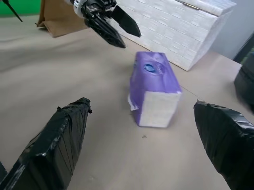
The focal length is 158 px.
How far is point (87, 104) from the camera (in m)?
0.098
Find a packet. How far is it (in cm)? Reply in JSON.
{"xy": [154, 88], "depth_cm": 23.2}
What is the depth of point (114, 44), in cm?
27.7
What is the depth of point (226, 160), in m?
0.069
